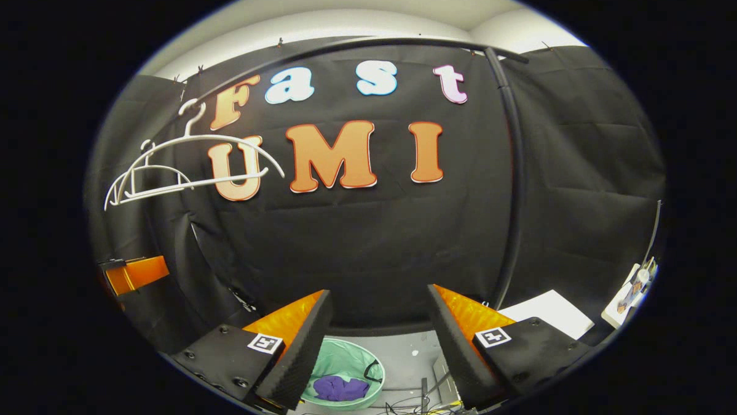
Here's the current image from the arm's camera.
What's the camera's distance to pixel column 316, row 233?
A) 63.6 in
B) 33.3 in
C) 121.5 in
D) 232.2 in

B

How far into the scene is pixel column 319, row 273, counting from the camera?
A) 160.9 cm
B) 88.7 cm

B

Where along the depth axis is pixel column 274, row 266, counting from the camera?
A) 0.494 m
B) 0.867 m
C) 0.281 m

B

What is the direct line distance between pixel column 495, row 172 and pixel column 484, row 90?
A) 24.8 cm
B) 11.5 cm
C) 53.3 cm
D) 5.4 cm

C

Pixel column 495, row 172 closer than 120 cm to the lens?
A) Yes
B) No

A

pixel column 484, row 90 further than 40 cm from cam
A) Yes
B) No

A

